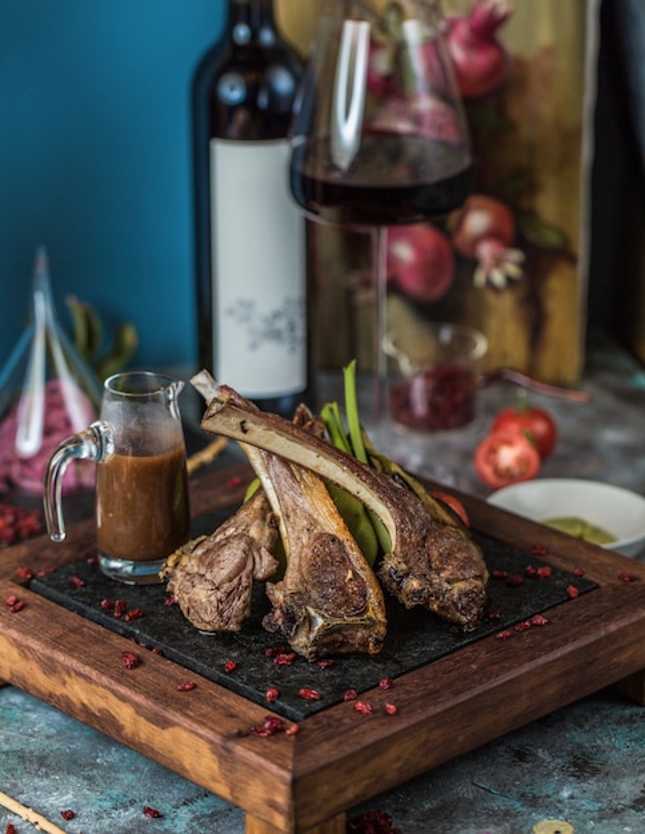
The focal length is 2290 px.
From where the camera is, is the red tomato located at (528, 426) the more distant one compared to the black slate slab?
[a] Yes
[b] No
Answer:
a
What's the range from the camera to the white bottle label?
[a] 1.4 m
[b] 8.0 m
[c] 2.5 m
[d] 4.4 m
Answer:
a
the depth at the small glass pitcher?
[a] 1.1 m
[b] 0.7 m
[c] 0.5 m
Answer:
a
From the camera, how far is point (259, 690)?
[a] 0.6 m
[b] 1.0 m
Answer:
b
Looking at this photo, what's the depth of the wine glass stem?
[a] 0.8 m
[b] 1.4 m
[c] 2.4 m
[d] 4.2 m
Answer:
b
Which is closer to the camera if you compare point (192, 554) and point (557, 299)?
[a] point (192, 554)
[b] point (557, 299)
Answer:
a
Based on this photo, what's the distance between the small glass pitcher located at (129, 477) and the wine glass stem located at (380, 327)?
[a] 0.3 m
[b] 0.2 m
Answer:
a
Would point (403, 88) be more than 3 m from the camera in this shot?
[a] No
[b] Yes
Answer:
a
